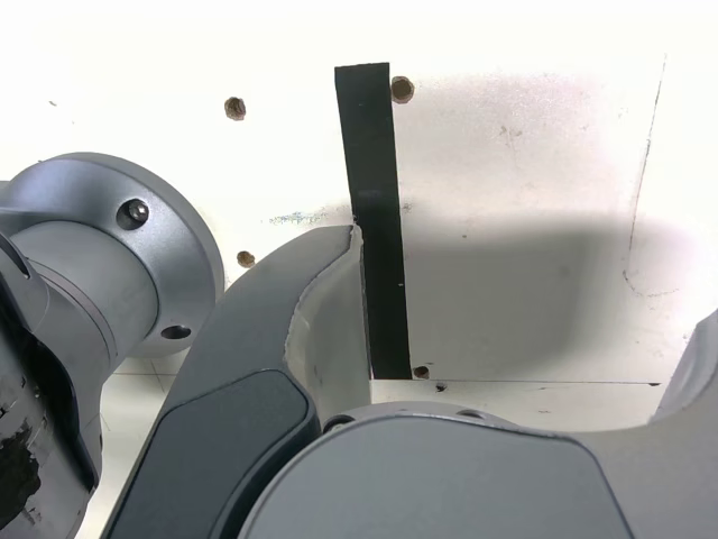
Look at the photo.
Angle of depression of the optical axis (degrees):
59 deg
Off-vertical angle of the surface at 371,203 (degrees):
90 deg
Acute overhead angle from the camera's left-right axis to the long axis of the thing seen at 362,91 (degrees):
83 deg
